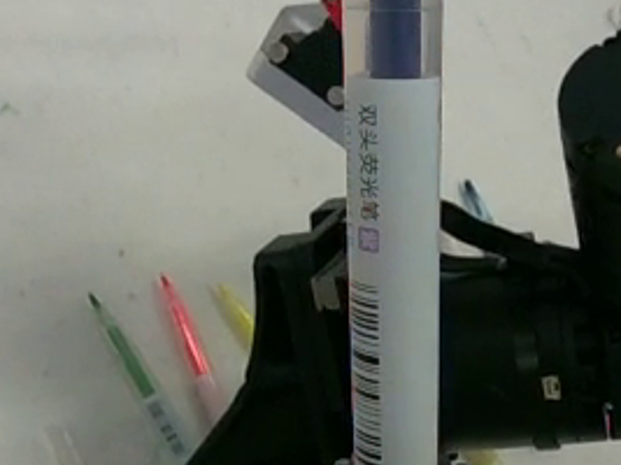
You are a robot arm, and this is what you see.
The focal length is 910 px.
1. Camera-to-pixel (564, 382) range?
0.238 m
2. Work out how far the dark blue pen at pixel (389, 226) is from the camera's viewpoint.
0.094 m
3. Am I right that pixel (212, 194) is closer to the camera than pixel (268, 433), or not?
nope
